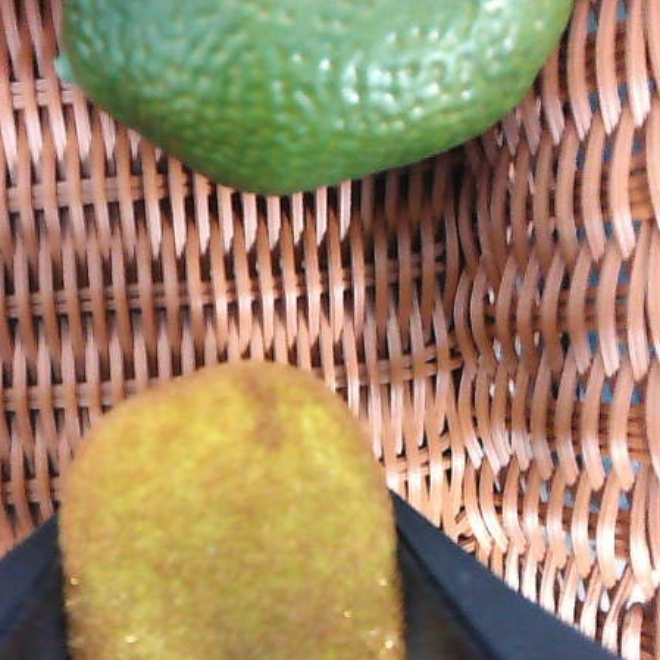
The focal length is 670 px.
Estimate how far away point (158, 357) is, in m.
0.154
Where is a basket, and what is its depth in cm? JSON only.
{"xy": [196, 290], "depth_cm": 15.1}
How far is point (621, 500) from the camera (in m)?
0.119
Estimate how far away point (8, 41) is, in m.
0.145
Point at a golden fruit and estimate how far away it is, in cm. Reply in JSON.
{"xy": [225, 540], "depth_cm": 8.6}
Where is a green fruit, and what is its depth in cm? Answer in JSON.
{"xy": [312, 68], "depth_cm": 10.0}
